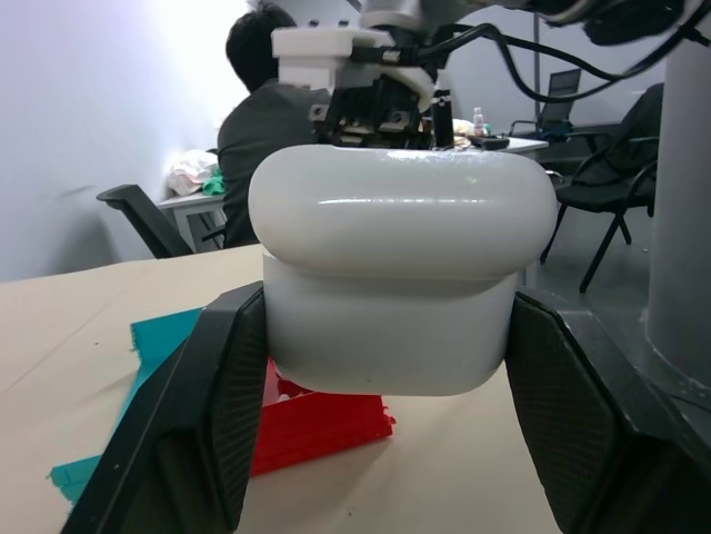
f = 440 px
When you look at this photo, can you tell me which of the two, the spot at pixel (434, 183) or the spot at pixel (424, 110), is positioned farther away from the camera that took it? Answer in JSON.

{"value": "spot at pixel (424, 110)"}

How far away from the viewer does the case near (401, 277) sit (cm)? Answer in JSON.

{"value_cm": 7.9}

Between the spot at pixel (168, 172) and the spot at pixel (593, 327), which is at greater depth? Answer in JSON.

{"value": "spot at pixel (168, 172)"}

